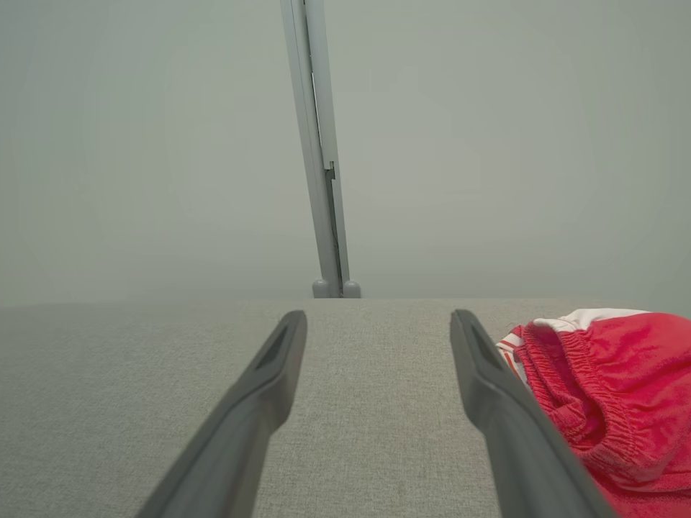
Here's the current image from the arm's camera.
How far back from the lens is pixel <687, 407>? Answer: Pixel <687, 407> is at a depth of 18.0 cm.
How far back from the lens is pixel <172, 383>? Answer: Pixel <172, 383> is at a depth of 34.5 cm.
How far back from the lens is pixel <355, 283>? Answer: Pixel <355, 283> is at a depth of 83.1 cm.
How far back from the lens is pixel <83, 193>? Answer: Pixel <83, 193> is at a depth of 85.4 cm.
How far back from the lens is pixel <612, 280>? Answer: Pixel <612, 280> is at a depth of 71.1 cm.
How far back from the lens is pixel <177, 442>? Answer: Pixel <177, 442> is at a depth of 27.9 cm.
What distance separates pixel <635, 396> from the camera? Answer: The depth of pixel <635, 396> is 20.6 cm.
